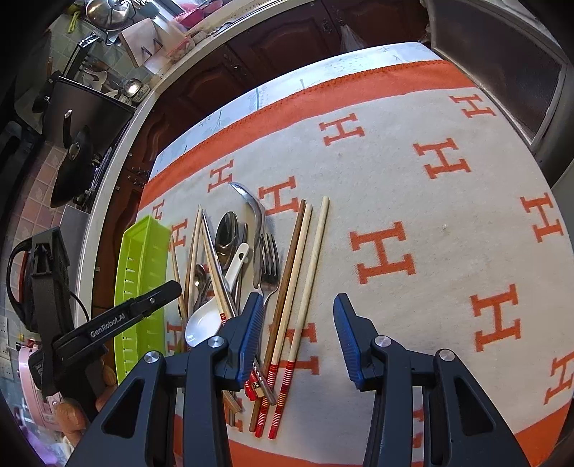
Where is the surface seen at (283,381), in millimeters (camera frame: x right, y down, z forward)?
(-12, 117, 166)

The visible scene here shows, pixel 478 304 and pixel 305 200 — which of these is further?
pixel 305 200

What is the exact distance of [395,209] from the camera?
0.564 feet

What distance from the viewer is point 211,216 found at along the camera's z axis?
10.67 inches

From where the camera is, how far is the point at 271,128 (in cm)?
27.3

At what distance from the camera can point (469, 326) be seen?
0.120m

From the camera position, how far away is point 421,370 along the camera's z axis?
0.067m

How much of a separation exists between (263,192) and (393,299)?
174 mm

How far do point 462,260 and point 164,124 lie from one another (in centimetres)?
96.5

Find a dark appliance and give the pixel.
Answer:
[502, 72]

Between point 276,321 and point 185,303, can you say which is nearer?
point 276,321

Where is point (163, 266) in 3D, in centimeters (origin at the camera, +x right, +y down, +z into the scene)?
(-19.9, 2.9, 28.3)

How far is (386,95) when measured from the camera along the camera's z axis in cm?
20.9

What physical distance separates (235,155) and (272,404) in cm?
30.8

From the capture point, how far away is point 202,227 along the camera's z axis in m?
0.252

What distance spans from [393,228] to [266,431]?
225 millimetres

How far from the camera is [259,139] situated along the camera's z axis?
27.7 centimetres

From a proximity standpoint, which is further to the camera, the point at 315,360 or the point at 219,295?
the point at 219,295
